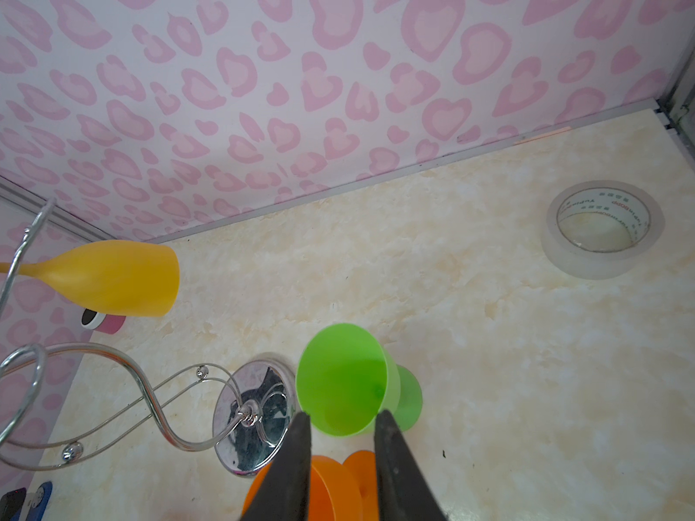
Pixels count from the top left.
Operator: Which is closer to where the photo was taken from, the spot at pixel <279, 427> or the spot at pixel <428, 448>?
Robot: the spot at pixel <428, 448>
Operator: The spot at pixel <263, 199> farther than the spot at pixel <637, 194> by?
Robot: 31.8 cm
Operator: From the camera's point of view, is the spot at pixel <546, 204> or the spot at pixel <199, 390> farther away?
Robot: the spot at pixel <199, 390>
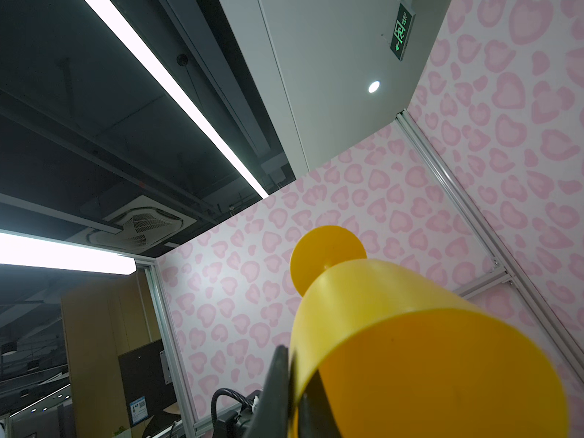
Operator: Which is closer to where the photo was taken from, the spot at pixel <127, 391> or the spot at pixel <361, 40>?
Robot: the spot at pixel <127, 391>
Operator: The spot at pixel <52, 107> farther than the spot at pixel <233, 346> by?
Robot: 119.6 cm
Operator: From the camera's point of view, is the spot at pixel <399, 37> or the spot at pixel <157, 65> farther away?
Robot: the spot at pixel <399, 37>
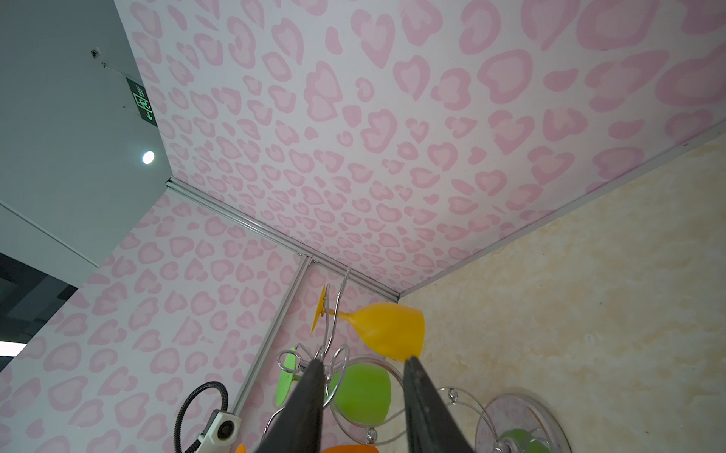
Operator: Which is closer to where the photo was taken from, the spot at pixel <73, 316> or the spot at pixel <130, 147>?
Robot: the spot at pixel <73, 316>
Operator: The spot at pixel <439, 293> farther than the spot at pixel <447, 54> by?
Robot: 35.8 cm
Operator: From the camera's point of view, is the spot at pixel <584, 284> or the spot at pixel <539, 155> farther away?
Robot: the spot at pixel <539, 155>
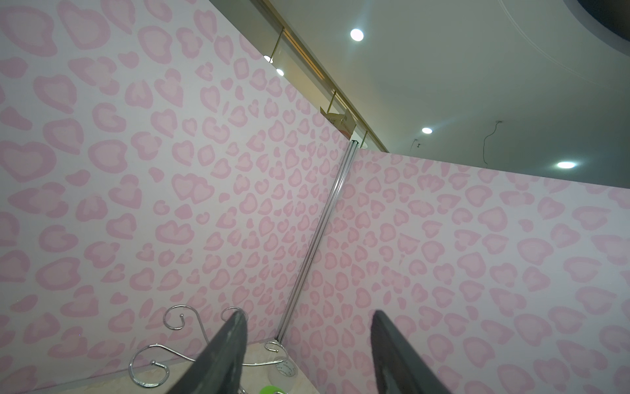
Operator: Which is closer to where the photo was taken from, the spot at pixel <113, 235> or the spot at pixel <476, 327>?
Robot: the spot at pixel <113, 235>
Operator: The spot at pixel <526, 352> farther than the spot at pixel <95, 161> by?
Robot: 9.7 cm
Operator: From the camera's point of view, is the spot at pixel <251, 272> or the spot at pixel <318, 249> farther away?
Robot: the spot at pixel <318, 249>
